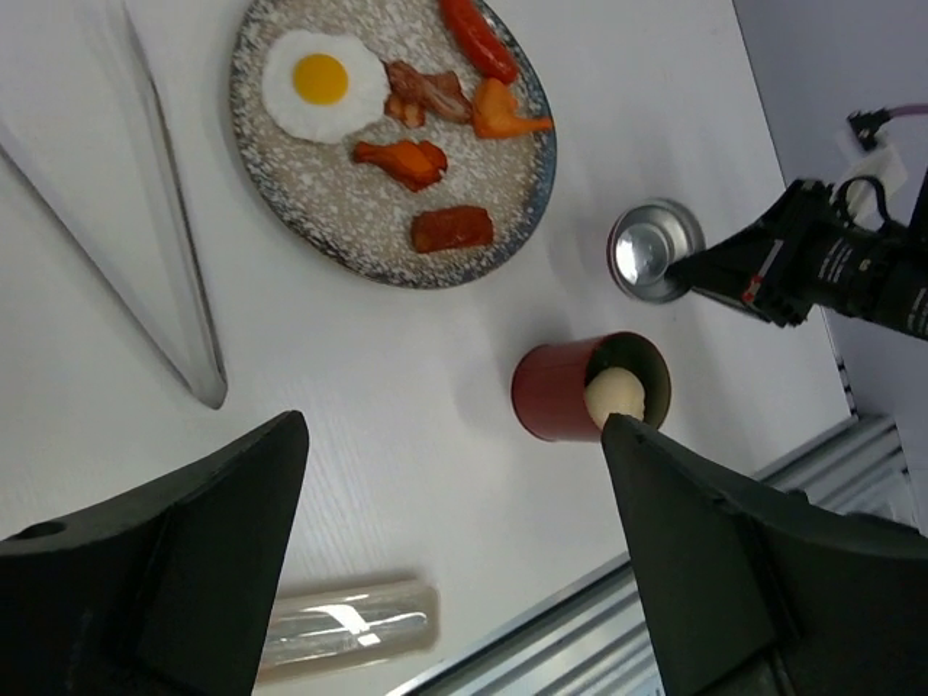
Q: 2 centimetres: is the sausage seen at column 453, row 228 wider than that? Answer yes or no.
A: yes
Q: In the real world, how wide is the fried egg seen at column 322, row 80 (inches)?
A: I'd say 3.5 inches.
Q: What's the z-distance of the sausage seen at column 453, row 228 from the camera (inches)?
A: Somewhere near 17.6 inches.
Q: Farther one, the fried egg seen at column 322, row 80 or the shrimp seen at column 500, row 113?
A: The shrimp, by depth.
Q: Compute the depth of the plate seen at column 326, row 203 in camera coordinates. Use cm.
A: That's 42.4 centimetres.
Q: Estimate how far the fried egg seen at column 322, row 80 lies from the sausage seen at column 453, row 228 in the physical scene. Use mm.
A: Approximately 143 millimetres.
